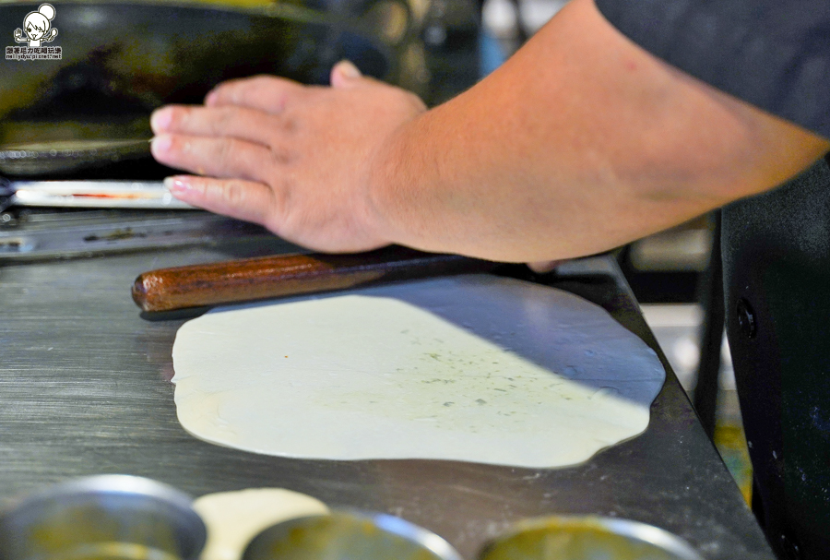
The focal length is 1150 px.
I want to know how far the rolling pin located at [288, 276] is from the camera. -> 85.1 cm
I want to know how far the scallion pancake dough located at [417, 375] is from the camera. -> 76.8 cm
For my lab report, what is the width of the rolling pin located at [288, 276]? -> 2.7 cm
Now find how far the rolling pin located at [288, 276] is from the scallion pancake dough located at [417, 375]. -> 14.3 cm
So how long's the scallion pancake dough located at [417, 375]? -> 32.4 cm
